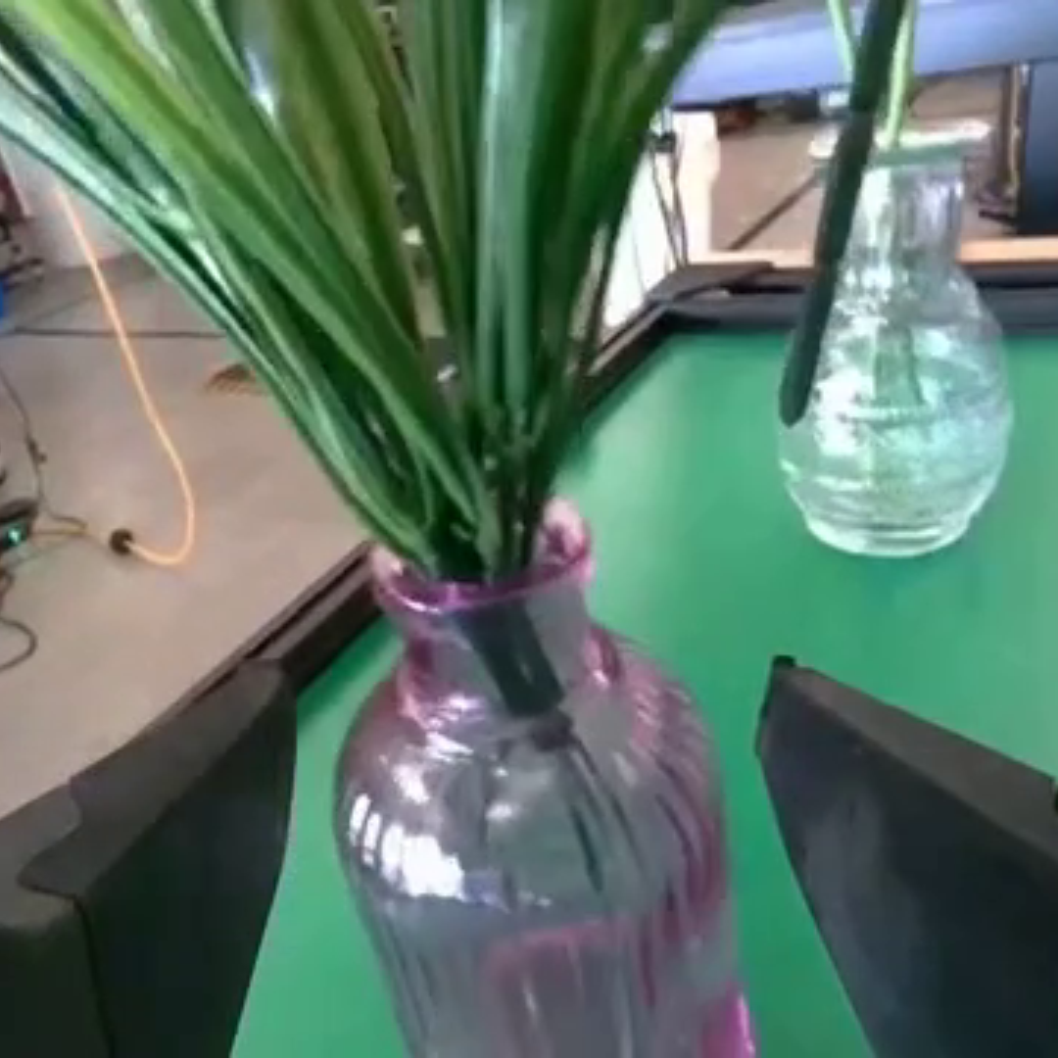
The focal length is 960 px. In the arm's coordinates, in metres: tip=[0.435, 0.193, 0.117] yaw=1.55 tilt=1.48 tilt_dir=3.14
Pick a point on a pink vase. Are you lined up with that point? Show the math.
Pink vase: pixel (527, 856)
Going straight down, the gripper lands at: (580, 966)
Gap right in the image ≈ -0.004 m
Gap up in the image ≈ 0.006 m
Image right, in the arm's axes = (cos(yaw), sin(yaw)) = (cos(1.55), sin(1.55)) = (0.021, 1.000)
Image up, in the arm's axes = (-sin(yaw), cos(yaw)) = (-1.000, 0.021)
Move = gap right * image right + gap up * image up = -0.004 * (0.021, 1.000) + 0.006 * (-1.000, 0.021) = (-0.006, -0.004) m
Goal = tip + move = (0.435, 0.193) + (-0.006, -0.004) = (0.429, 0.189) m
Distance to move = sqrt((-0.006)^2 + (-0.004)^2) = 0.007 m
Lined up (within 0.02 m)? 0.007 < 0.02, so yes
